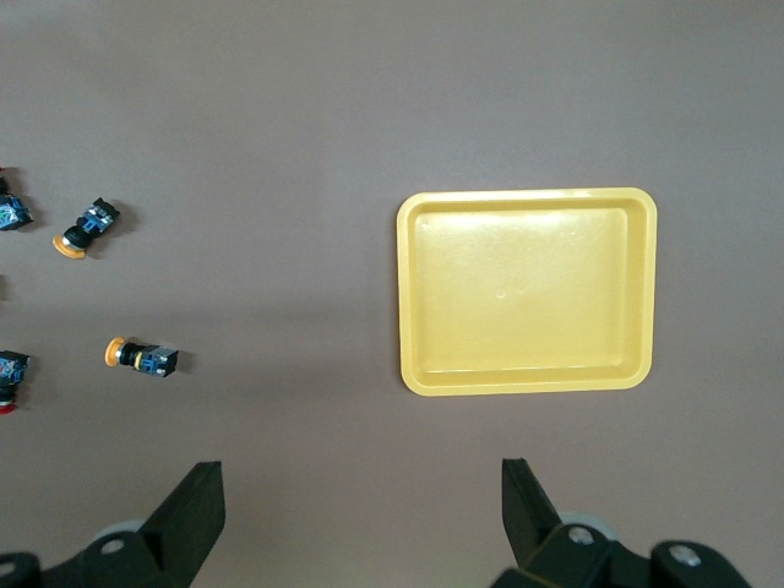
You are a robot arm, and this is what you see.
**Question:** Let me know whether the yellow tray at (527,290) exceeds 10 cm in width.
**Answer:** yes

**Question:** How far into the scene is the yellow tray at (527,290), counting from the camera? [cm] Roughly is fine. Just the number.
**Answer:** 64

